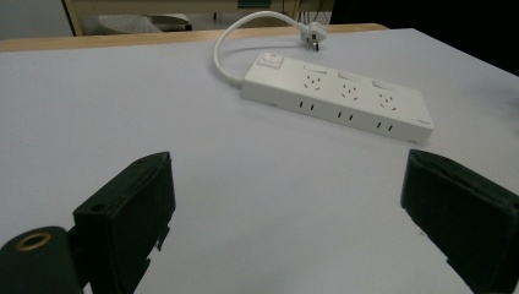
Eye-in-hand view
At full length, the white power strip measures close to 211 mm.
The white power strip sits 294 mm from the camera.
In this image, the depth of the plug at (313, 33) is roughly 432 mm.
